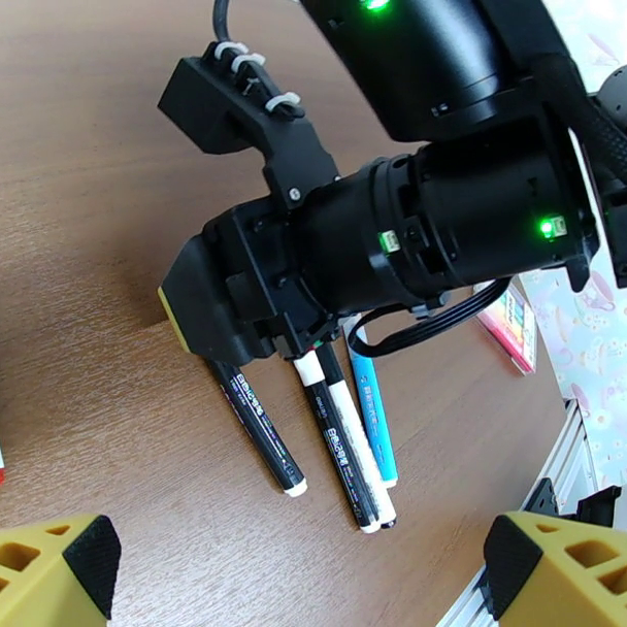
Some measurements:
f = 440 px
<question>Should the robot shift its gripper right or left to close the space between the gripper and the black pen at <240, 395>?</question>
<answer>Left.</answer>
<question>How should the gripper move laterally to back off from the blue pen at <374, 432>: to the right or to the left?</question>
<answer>Left.</answer>
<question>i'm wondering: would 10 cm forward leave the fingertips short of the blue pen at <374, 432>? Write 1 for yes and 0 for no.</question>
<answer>1</answer>
